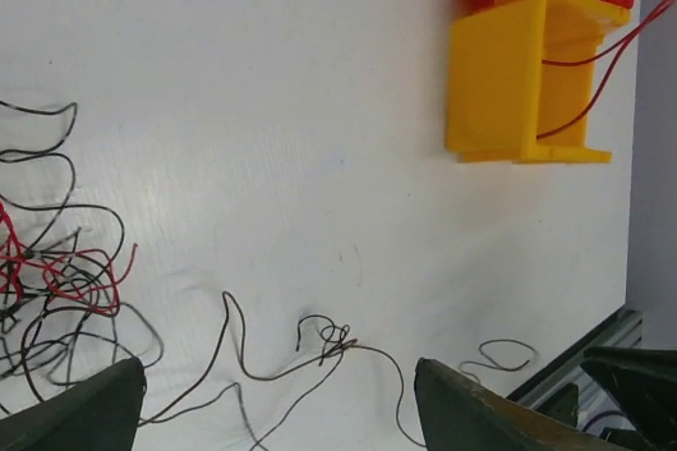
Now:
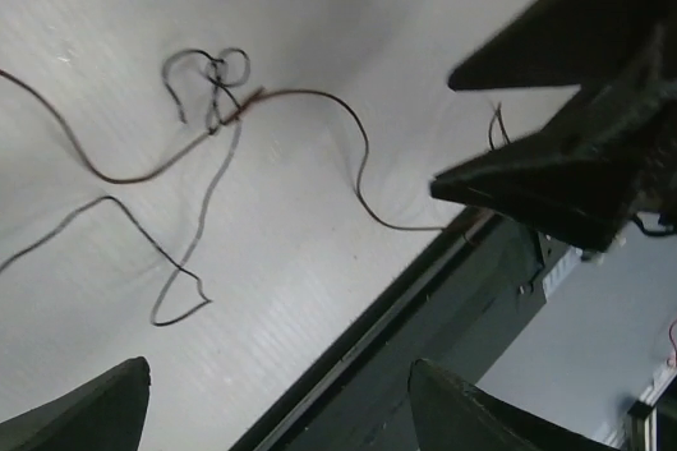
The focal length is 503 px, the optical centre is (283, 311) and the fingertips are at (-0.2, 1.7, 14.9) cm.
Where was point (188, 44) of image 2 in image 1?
[318, 311]
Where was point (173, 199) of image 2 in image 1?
[274, 396]
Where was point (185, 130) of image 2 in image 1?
[298, 357]
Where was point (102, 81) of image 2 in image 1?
[267, 319]
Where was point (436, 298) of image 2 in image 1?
out of view
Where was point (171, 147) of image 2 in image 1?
[287, 364]
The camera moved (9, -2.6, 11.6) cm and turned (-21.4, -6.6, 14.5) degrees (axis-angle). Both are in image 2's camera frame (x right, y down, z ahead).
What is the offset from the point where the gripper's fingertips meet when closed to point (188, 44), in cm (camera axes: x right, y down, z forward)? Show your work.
In image 1: (318, 311)
Lens distortion: small
With the camera's turn undone = (318, 311) rotated by (21.4, 6.6, -14.5) degrees = (355, 96)
Parallax in x = 355 − 188 = 167 px
Pixels from centre = 355 − 283 = 72 px
Depth = (focal length × move right − pixels from centre × move ahead) ÷ parallax = (503 × 9 − 72 × 11.6) ÷ 167 = (4527 − 835.2) ÷ 167 = 3691.8 ÷ 167 = 22.1 cm
Right of the camera = (x − centre x) × depth ÷ focal length = (188 − 283) × 22.1 ÷ 503 = -4.2 cm
Down from the camera = (y − centre y) × depth ÷ focal length = (44 − 311) × 22.1 ÷ 503 = -11.7 cm
Offset = (right, down, depth) − fingertips = (-4.2, -11.7, 22.1) − (-0.2, 1.7, 14.9) = (-4.0, -13.4, 7.2) cm
Would closing now pinch that exact spot? no
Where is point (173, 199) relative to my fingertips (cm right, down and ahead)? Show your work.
In image 1: (274, 396)
Lens distortion: small
With the camera's turn undone = (274, 396) rotated by (21.4, 6.6, -14.5) degrees = (330, 200)
Parallax in x = 330 − 173 = 157 px
Pixels from centre = 330 − 283 = 47 px
Depth = (focal length × move right − pixels from centre × move ahead) ÷ parallax = (503 × 9 − 47 × 11.6) ÷ 157 = (4527 − 545.2) ÷ 157 = 3981.8 ÷ 157 = 25.4 cm
Right of the camera = (x − centre x) × depth ÷ focal length = (173 − 283) × 25.4 ÷ 503 = -5.6 cm
Down from the camera = (y − centre y) × depth ÷ focal length = (199 − 311) × 25.4 ÷ 503 = -5.7 cm
Offset = (right, down, depth) − fingertips = (-5.6, -5.7, 25.4) − (-0.2, 1.7, 14.9) = (-5.4, -7.4, 10.5) cm
Would closing now pinch that exact spot? no
